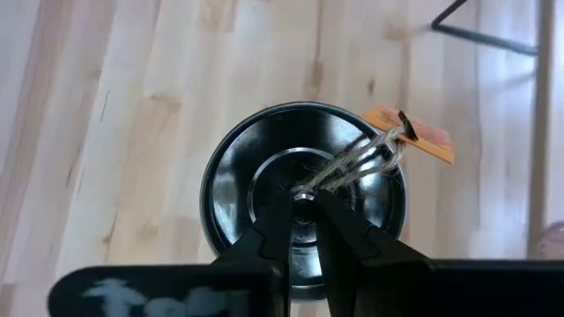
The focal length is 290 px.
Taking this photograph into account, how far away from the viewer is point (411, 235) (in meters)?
0.326

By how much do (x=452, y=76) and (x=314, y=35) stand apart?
184 mm

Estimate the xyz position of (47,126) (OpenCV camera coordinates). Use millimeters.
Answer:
(-244, -32, 295)

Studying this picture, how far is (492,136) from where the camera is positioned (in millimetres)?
356

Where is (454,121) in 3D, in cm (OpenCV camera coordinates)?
(21.6, -4.3, 35.2)

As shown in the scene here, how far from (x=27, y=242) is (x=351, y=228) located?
0.342m

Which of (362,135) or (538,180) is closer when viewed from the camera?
(362,135)

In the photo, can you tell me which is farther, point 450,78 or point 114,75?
point 450,78

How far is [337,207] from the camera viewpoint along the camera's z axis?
8.9 centimetres

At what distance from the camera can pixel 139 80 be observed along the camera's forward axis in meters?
0.314

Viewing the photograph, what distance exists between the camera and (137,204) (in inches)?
11.66

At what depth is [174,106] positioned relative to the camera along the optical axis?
314mm

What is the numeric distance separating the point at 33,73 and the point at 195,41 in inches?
6.77

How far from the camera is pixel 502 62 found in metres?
0.372

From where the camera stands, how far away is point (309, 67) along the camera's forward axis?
13.35 inches

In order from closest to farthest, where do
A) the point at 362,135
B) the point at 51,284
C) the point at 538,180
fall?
1. the point at 362,135
2. the point at 538,180
3. the point at 51,284

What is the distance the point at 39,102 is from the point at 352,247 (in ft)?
1.194
